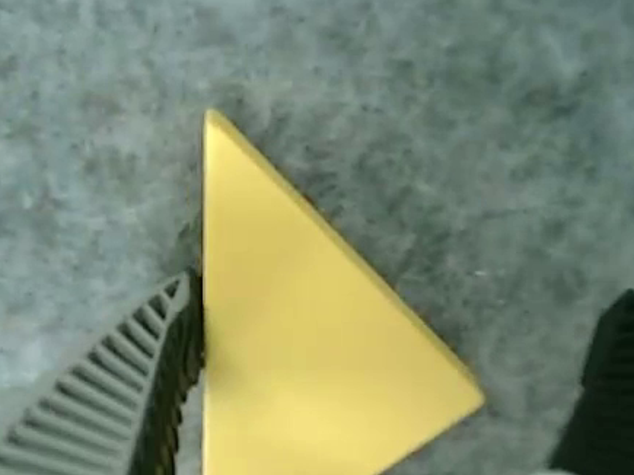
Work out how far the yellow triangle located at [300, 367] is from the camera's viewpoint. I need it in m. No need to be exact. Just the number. 0.11
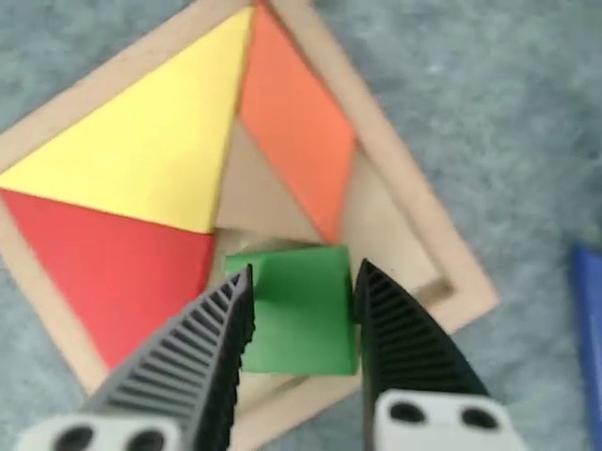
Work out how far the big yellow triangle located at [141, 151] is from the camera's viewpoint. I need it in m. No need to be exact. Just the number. 0.13
